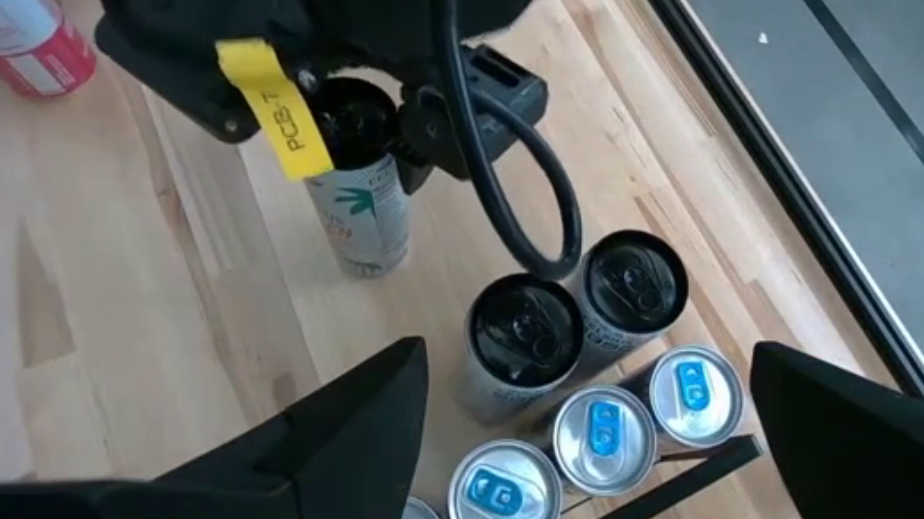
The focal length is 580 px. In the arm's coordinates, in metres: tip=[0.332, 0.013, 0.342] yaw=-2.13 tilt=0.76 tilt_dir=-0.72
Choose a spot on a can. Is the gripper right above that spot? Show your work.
Can: at (505, 494)
Where the gripper would land: (516, 442)
Offset right in the picture ≈ -0.005 m
Offset up in the picture ≈ -0.023 m
Picture right, in the arm's axes = (cos(yaw), sin(yaw)) = (cos(-2.13), sin(-2.13)) = (-0.531, -0.848)
Picture up, in the arm's axes = (-sin(yaw), cos(yaw)) = (0.848, -0.531)
Move = offset right * picture right + offset up * picture up = -0.005 * (-0.531, -0.848) + (-0.023) * (0.848, -0.531) = (-0.017, 0.016) m
Target = tip + move = (0.332, 0.013) + (-0.017, 0.016) = (0.315, 0.029) m
Distance to move = sqrt((-0.017)^2 + 0.016^2) = 0.023 m
Lined up (within 0.02 m)? 0.023 >= 0.02, so no
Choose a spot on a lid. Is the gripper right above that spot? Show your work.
Lid: at (635, 270)
Where the gripper would land: (516, 442)
Offset right in the picture ≈ 0.057 m
Offset up in the picture ≈ 0.083 m
Picture right, in the arm's axes = (cos(yaw), sin(yaw)) = (cos(-2.13), sin(-2.13)) = (-0.531, -0.848)
Picture up, in the arm's axes = (-sin(yaw), cos(yaw)) = (0.848, -0.531)
Move = offset right * picture right + offset up * picture up = 0.057 * (-0.531, -0.848) + 0.083 * (0.848, -0.531) = (0.040, -0.092) m
Target = tip + move = (0.332, 0.013) + (0.040, -0.092) = (0.372, -0.079) m
Distance to move = sqrt(0.040^2 + (-0.092)^2) = 0.100 m
Lined up (within 0.02 m)? 0.100 >= 0.02, so no
